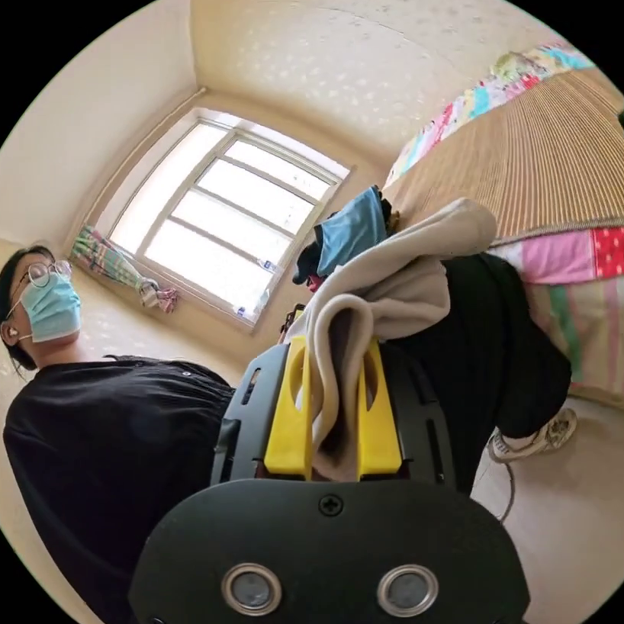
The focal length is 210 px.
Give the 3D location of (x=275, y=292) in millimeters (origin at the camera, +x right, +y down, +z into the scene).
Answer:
(-369, -201, 2164)

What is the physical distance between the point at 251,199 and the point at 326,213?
3.043ft

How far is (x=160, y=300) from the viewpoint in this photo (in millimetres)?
1785

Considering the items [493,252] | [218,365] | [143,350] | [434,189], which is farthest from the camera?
[218,365]

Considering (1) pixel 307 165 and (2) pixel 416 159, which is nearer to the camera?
(2) pixel 416 159

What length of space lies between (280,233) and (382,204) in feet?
5.40

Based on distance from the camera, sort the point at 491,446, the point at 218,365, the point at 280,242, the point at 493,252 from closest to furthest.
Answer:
the point at 493,252, the point at 491,446, the point at 218,365, the point at 280,242

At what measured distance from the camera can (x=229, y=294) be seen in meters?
2.25

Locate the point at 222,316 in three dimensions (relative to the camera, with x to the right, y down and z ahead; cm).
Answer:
(-90.2, 3.3, 205.2)

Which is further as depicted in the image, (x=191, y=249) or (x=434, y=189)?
(x=191, y=249)

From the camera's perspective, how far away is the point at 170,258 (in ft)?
7.07

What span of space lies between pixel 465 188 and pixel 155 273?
8.463ft

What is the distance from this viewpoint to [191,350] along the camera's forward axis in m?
1.69

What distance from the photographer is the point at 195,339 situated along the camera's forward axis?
197.5 cm

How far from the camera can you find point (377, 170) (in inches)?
91.73

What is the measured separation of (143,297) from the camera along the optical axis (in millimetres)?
1714

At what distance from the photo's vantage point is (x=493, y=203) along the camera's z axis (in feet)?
1.17

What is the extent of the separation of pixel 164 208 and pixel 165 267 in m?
0.78

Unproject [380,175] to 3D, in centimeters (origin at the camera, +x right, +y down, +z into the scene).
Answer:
(81.5, -174.2, 233.6)

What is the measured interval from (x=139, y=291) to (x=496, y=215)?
8.121ft

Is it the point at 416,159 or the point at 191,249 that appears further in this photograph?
the point at 191,249

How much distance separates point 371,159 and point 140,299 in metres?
3.06

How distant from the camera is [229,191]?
7.595 feet
